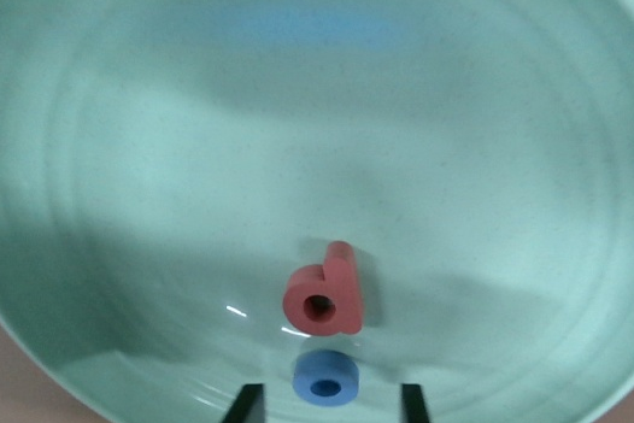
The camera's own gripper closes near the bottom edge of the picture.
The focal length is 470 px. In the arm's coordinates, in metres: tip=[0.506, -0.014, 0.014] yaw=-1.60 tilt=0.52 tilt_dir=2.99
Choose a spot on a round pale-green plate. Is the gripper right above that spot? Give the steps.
Round pale-green plate: pixel (538, 154)
Where the gripper would land: (333, 392)
Offset right in the image ≈ 0.057 m
Offset up in the image ≈ 0.090 m
Image right, in the arm's axes = (cos(yaw), sin(yaw)) = (cos(-1.60), sin(-1.60)) = (-0.029, -1.000)
Image up, in the arm's axes = (-sin(yaw), cos(yaw)) = (1.000, -0.029)
Move = offset right * image right + offset up * image up = 0.057 * (-0.029, -1.000) + 0.090 * (1.000, -0.029) = (0.088, -0.060) m
Goal = tip + move = (0.506, -0.014) + (0.088, -0.060) = (0.594, -0.074) m
Distance to move = sqrt(0.088^2 + (-0.060)^2) = 0.107 m
Lined up (within 0.02 m)? 0.107 >= 0.02, so no
